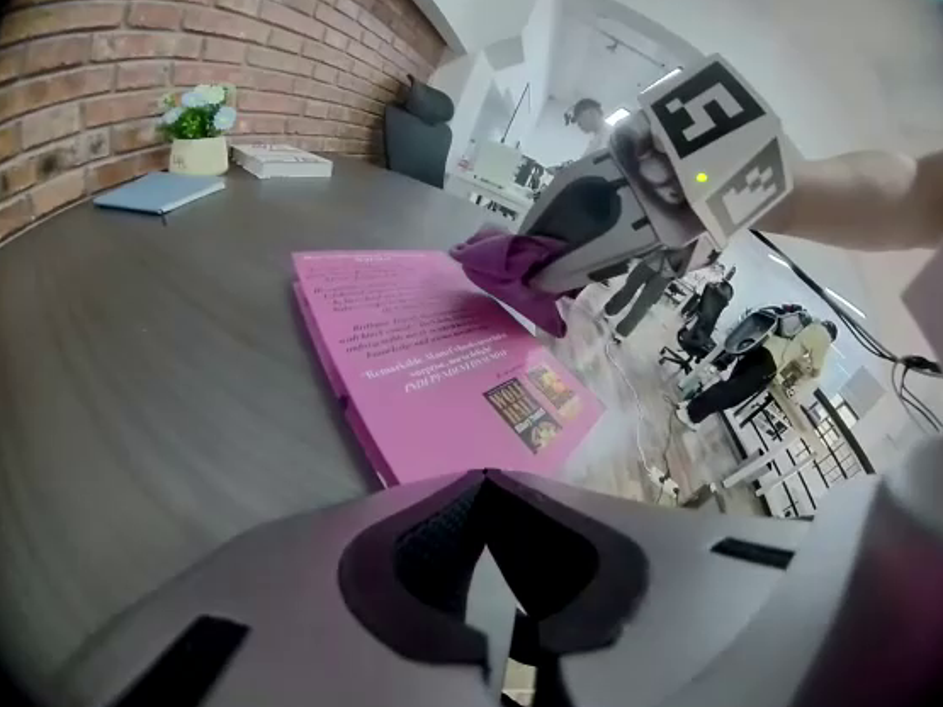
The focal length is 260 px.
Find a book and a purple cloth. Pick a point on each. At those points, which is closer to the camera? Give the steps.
Book: at (442, 383), depth ≈ 14.6 cm
Purple cloth: at (495, 259), depth ≈ 17.1 cm
Comparison: 14.6 < 17.1
Answer: book
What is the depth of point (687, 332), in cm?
228.9
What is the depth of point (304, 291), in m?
0.155
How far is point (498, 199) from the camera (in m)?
1.511
